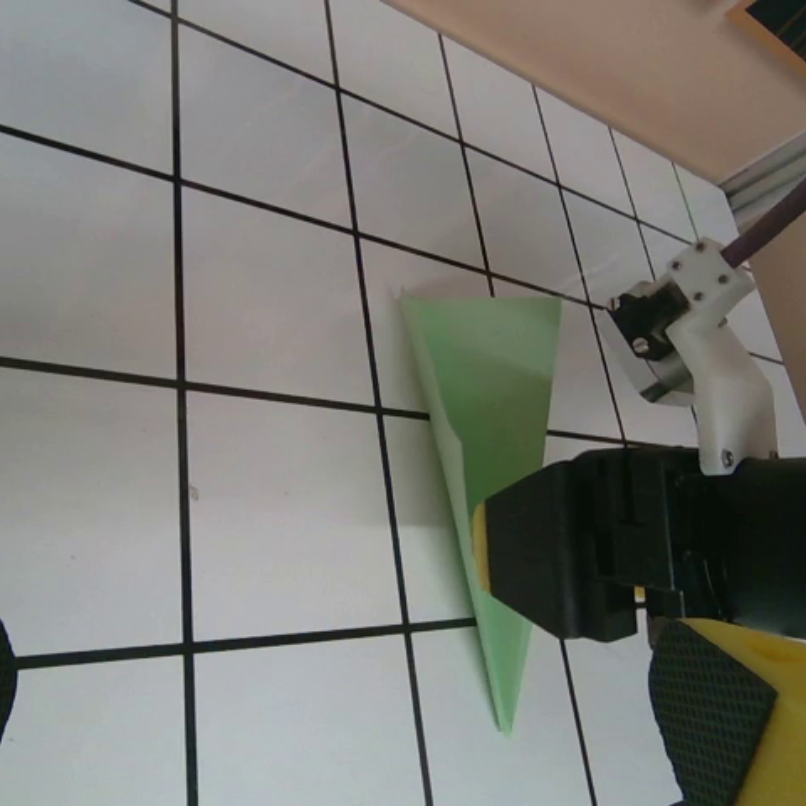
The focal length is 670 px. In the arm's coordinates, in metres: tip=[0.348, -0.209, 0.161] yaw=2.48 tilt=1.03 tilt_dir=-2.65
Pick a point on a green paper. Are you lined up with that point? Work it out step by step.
Green paper: pixel (484, 351)
Going straight down, the gripper lands at: (61, 684)
Error right in the image ≈ 0.200 m
Error up in the image ≈ 0.179 m
Image right, in the arm's axes = (cos(yaw), sin(yaw)) = (cos(2.48), sin(2.48)) = (-0.789, 0.614)
Image up, in the arm's axes = (-sin(yaw), cos(yaw)) = (-0.614, -0.789)
Move = error right × image right + error up × image up = 0.200 × (-0.789, 0.614) + 0.179 × (-0.614, -0.789) = (-0.268, -0.018) m
Goal = tip + move = (0.348, -0.209) + (-0.268, -0.018) = (0.080, -0.227) m
Distance to move = √((-0.268)² + (-0.018)²) = 0.269 m
Lined up (within 0.02 m)? 0.269 ≥ 0.02, so no
